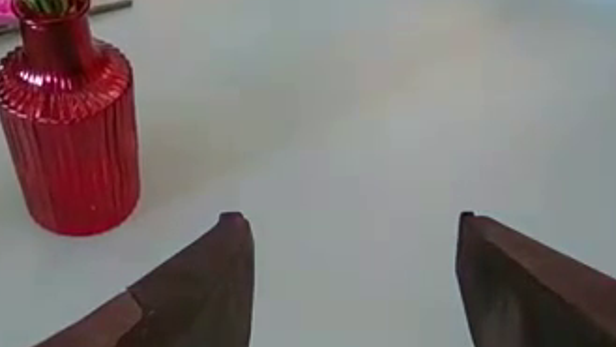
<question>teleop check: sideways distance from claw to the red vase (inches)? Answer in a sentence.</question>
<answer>Measured left/right from the fingertips, the red vase sits 4.4 in to the left.</answer>
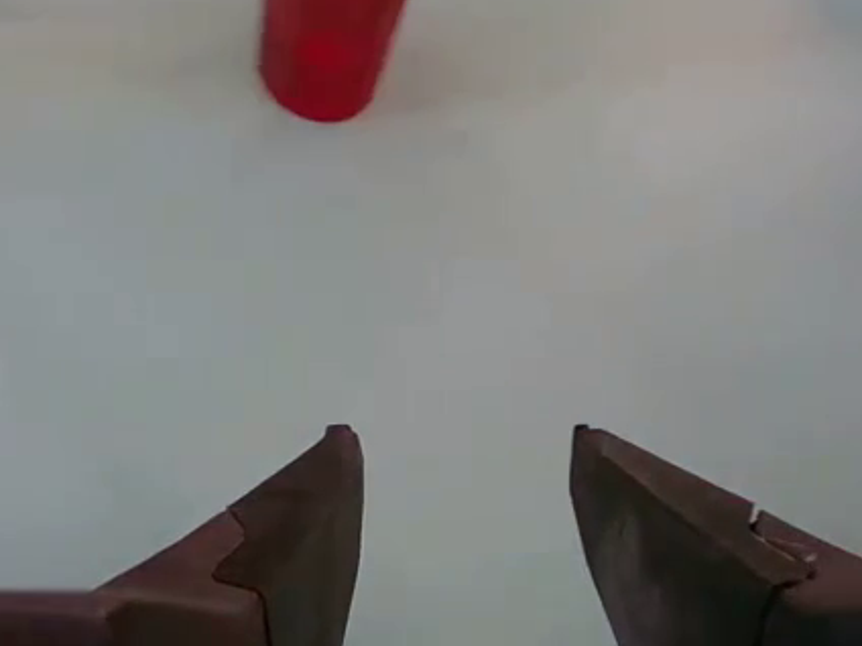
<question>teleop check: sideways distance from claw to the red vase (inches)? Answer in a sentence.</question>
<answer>Measured left/right from the fingertips, the red vase sits 1.6 in to the left.</answer>
